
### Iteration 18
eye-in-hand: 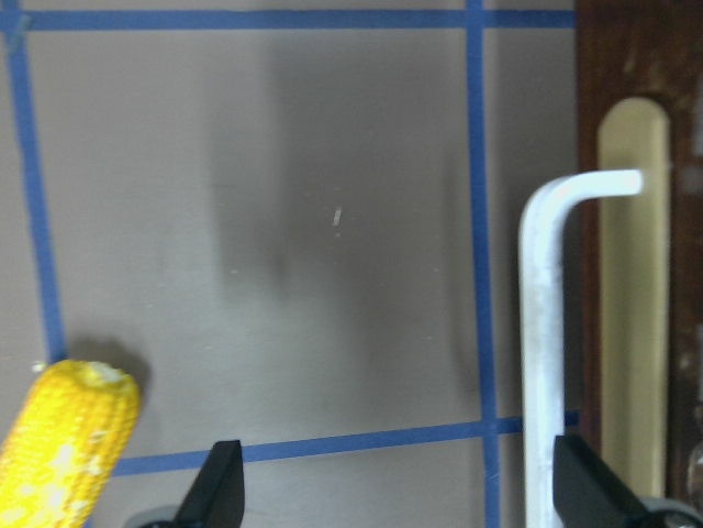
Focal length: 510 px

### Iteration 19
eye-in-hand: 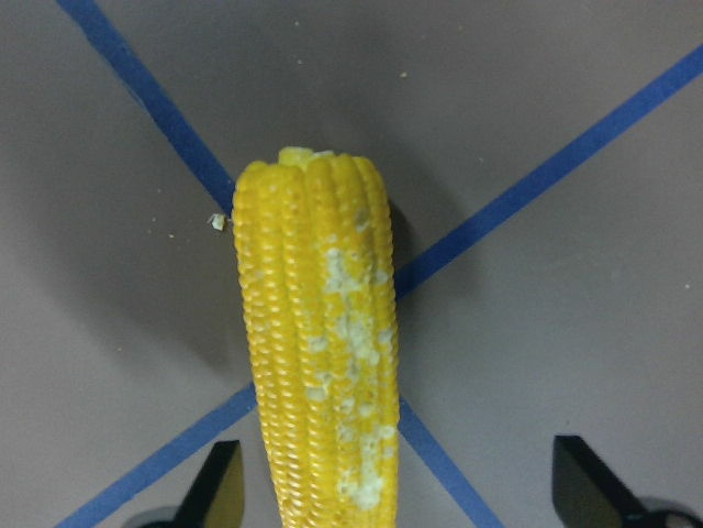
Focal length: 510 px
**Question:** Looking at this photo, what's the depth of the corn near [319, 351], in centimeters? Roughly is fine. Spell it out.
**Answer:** sixteen centimetres

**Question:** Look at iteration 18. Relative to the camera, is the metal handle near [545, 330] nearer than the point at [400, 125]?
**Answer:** yes

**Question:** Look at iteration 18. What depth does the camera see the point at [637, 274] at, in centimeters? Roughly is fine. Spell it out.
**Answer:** eighteen centimetres

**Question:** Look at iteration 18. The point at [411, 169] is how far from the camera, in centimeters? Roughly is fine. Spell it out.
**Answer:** twenty-nine centimetres

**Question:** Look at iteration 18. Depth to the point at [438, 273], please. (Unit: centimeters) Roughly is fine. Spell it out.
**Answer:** thirty centimetres

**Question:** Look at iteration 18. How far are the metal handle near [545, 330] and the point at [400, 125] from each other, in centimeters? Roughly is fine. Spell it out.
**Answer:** fifteen centimetres

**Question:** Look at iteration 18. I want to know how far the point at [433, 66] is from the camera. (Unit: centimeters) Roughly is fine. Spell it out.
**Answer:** twenty-nine centimetres

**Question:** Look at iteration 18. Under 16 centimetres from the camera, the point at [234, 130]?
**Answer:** no

